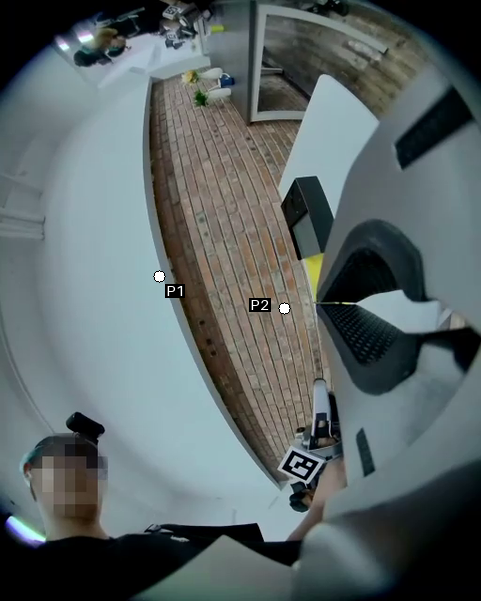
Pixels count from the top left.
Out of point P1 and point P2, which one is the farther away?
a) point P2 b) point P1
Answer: a)
